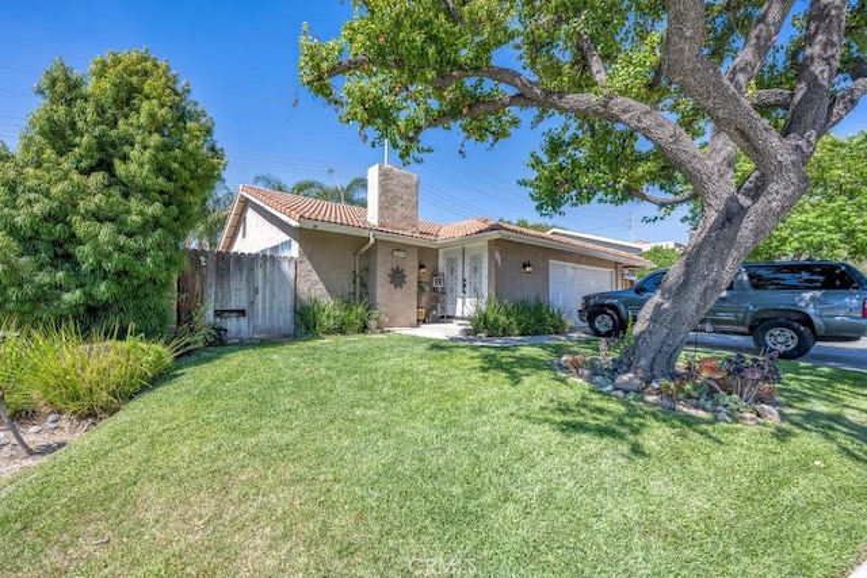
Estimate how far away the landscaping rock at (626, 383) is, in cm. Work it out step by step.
Endpoints: (613, 383), (643, 383)
Real size ≈ 38.2 cm
Size in the image = 643 - 613 = 30 px
Focal length ≈ 370 px
Distance from the camera = focal length · real size / size in the image = 370 · 38.2 / 30 = 471.1 cm
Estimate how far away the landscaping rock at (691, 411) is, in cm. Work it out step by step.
Endpoints: (676, 407), (712, 418)
Real size ≈ 41.7 cm
Size in the image = √((712 - 676)² + (418 - 407)²) = 38 px
Distance from the camera = focal length · real size / size in the image = 370 · 41.7 / 38 = 406.0 cm
